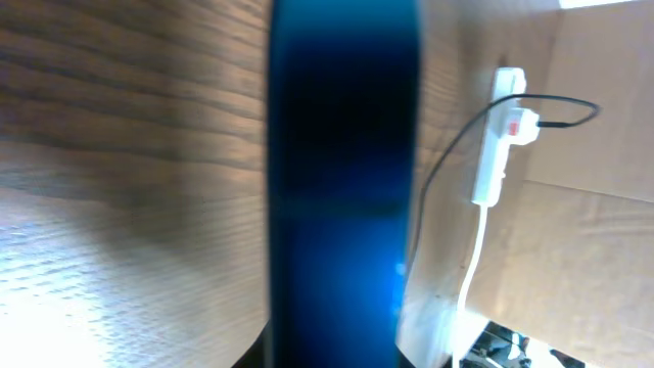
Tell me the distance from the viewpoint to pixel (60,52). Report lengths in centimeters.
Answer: about 10.9 centimeters
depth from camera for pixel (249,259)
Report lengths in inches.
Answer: about 7.6 inches
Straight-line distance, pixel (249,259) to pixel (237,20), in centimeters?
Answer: about 12.5 centimeters
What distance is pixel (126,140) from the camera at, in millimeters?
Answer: about 129 millimeters
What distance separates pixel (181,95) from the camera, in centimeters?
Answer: about 14.2 centimeters
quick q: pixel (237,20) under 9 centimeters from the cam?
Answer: no
